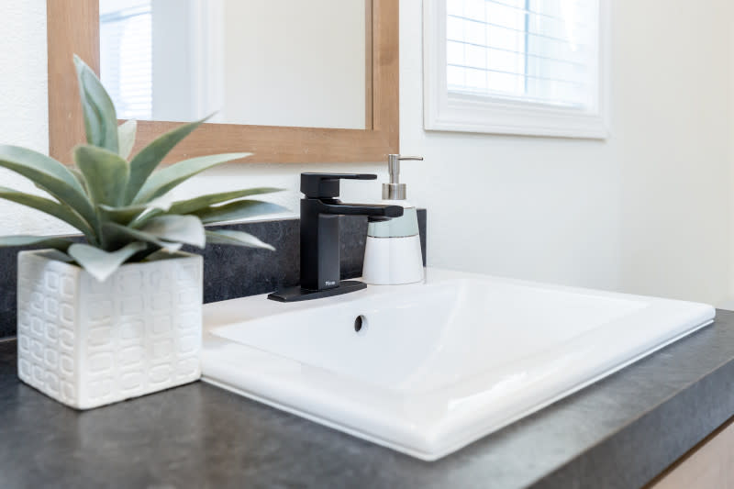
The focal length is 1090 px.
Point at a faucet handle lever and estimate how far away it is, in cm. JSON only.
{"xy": [328, 183], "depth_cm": 135.9}
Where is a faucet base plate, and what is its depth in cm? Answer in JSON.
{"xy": [316, 294], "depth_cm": 135.2}
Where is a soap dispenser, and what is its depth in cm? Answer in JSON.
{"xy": [394, 237], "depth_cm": 145.6}
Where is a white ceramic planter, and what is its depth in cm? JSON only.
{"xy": [107, 327], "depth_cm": 100.2}
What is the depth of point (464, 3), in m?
1.737
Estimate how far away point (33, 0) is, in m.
1.204
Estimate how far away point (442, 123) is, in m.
1.672
